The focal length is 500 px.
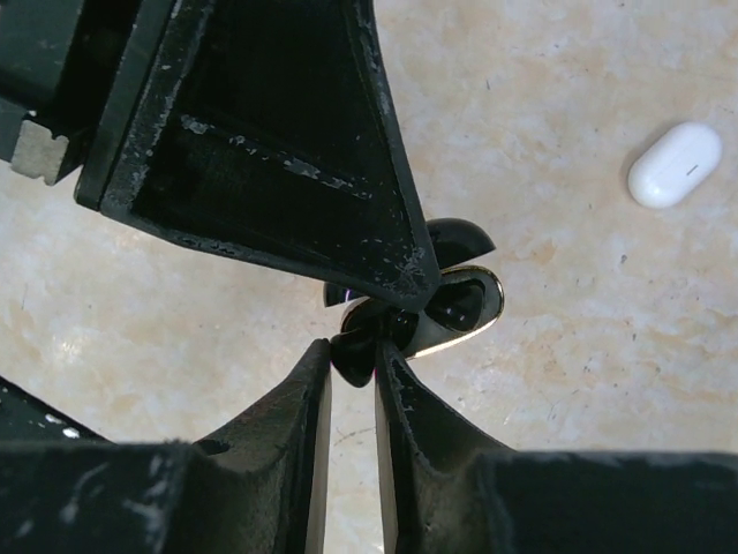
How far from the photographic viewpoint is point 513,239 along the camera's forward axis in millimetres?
356

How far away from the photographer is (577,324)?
0.356 meters

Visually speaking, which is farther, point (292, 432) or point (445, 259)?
point (445, 259)

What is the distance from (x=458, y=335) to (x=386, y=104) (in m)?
0.079

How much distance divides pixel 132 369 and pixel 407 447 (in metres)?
0.341

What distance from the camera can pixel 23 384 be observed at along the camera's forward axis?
0.361 meters

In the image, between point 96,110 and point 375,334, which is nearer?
point 96,110

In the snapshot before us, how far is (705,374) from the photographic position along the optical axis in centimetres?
35.6

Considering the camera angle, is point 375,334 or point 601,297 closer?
point 375,334

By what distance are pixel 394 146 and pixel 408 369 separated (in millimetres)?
51

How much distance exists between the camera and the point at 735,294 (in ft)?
1.164

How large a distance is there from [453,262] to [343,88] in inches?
2.51

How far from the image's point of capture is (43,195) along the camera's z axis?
360mm

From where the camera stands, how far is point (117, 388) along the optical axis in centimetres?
36.1

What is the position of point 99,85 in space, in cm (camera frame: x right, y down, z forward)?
(-4.7, -3.4, 8.7)

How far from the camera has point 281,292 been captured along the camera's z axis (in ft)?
1.175

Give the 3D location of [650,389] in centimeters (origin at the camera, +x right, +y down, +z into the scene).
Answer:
(20.3, 8.1, 35.6)

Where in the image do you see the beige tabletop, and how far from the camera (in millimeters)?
[630, 347], 356 millimeters
